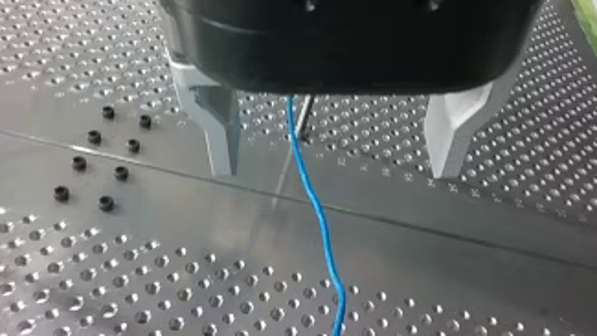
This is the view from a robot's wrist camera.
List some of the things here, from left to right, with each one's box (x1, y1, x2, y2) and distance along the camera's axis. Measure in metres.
1. black screw: [53, 185, 70, 202], 0.386 m
2. black screw: [97, 196, 114, 211], 0.392 m
3. blue cable: [287, 95, 345, 336], 0.418 m
4. metal rod: [296, 95, 314, 141], 0.497 m

